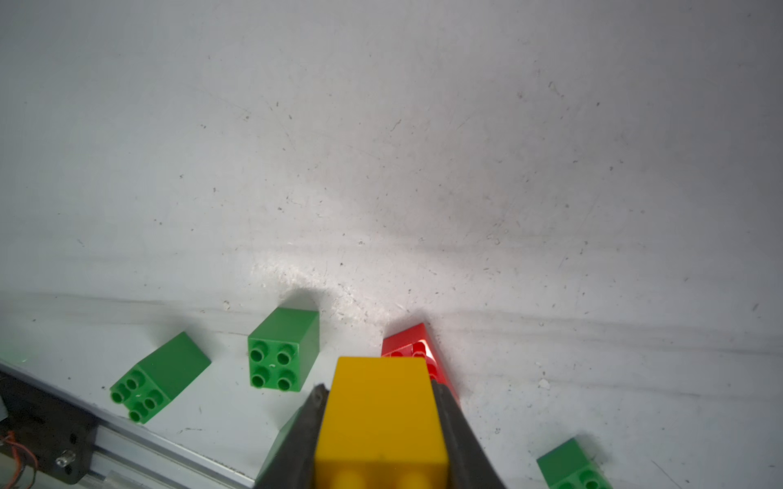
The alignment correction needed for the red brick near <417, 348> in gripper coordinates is 2.2 centimetres right and 4.5 centimetres down.
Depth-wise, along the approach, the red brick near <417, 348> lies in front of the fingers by 6.6 centimetres.
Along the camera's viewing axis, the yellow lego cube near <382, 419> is 7.2 centimetres out.
